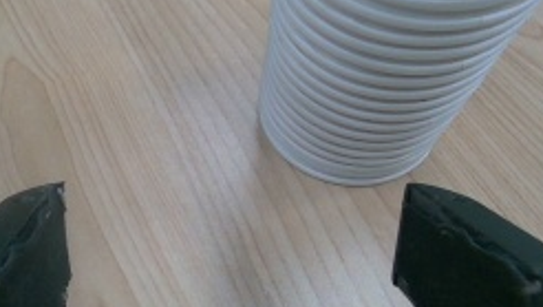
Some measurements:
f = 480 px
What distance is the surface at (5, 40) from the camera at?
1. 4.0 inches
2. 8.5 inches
2

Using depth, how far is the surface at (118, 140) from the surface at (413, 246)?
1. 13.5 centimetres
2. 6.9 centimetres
1

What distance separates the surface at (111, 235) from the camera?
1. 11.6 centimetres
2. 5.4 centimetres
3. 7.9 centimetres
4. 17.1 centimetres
4

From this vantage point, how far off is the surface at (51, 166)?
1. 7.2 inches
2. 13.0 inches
1

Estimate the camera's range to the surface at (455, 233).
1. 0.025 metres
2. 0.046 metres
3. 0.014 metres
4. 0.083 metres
4

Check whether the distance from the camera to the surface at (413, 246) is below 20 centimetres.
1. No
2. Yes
2

